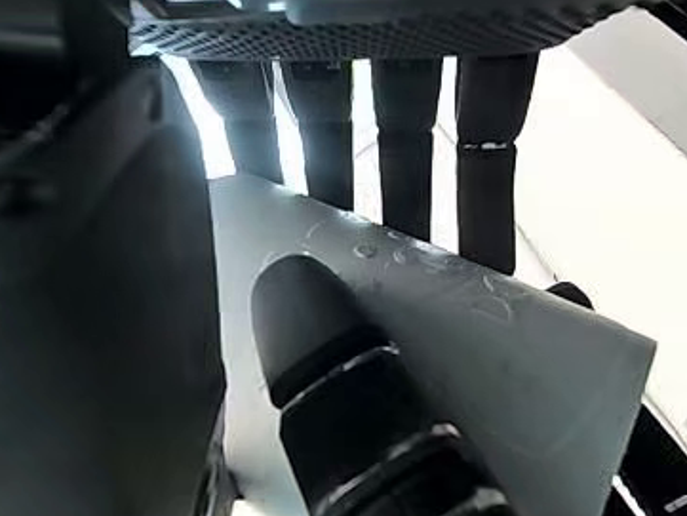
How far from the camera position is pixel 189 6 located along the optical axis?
0.213ft

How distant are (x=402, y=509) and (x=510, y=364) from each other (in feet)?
0.105

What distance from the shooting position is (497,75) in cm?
11.1

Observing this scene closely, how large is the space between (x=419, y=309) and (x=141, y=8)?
0.062m

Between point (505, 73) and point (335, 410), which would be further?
point (505, 73)

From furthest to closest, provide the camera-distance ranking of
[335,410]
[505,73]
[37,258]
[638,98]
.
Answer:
[638,98], [505,73], [335,410], [37,258]

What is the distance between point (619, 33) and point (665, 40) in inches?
0.86

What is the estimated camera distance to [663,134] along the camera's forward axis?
25.1cm

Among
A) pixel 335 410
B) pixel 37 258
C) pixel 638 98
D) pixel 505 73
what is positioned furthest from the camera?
pixel 638 98

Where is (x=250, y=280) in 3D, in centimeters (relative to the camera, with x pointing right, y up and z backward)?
(-1.7, -0.4, -10.8)

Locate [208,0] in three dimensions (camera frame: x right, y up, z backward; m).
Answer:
(-0.015, 0.029, -0.064)

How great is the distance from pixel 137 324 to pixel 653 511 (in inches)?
3.19

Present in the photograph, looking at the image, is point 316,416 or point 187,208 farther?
point 316,416

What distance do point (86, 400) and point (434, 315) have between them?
2.36 inches

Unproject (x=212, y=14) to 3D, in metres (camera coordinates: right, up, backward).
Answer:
(-0.016, 0.030, -0.069)

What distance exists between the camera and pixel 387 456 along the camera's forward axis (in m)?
0.074

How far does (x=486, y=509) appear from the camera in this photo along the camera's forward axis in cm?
6.7

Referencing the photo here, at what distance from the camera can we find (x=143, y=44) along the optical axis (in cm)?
7.7

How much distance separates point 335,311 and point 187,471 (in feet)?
0.101

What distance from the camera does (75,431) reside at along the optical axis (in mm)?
51

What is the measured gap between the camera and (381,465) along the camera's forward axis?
2.91 inches

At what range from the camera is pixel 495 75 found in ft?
0.363
